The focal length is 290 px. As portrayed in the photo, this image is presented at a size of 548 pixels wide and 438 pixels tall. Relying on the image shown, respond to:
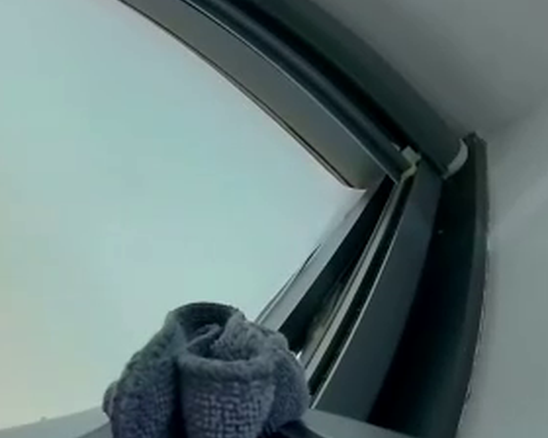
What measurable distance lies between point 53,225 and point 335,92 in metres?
0.277

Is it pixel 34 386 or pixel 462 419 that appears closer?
pixel 462 419

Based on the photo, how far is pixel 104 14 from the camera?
0.318 metres

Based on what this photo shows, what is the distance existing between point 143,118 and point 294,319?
0.823 ft

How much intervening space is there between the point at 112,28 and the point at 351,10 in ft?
0.966

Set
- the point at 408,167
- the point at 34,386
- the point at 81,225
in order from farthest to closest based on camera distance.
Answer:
the point at 408,167 → the point at 81,225 → the point at 34,386

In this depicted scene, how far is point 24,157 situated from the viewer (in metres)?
0.221

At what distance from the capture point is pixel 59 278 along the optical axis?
7.90 inches

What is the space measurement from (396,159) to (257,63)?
0.595 ft

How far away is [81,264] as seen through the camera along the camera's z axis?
0.699 feet

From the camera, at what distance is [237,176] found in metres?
0.310

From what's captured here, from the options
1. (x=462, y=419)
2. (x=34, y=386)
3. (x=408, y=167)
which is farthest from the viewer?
(x=408, y=167)

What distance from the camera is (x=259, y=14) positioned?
25.9 centimetres

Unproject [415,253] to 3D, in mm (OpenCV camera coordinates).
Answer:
(99, 22, 200)

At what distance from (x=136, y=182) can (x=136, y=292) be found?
10.6 centimetres

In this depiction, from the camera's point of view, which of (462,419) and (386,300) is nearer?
(462,419)

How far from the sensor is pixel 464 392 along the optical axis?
0.416 ft

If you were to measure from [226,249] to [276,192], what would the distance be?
0.288 ft

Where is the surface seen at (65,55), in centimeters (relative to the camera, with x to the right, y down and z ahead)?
(-23.2, -20.2, 27.6)

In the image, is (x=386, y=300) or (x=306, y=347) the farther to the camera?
(x=306, y=347)

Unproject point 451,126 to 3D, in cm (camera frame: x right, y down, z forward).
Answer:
(22.0, -11.7, 35.1)

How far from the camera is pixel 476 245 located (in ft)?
0.653

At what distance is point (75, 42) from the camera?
28.7cm
